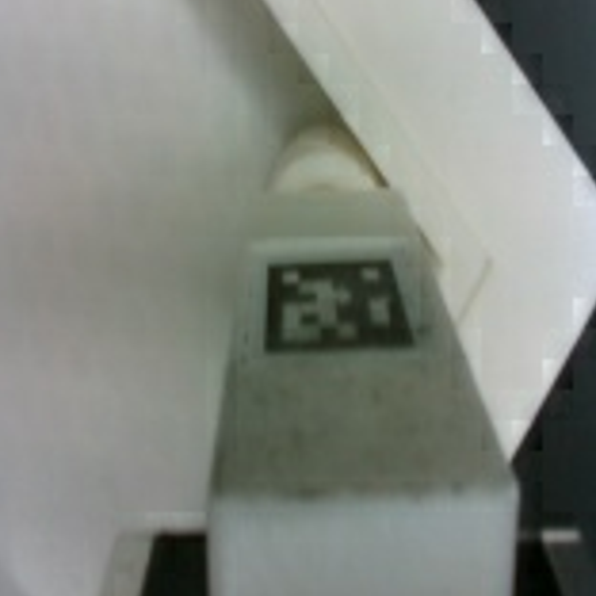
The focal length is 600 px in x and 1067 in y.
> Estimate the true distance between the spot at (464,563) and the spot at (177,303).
4.5 in
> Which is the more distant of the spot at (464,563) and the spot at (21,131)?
The spot at (21,131)
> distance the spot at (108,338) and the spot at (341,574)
4.7 in
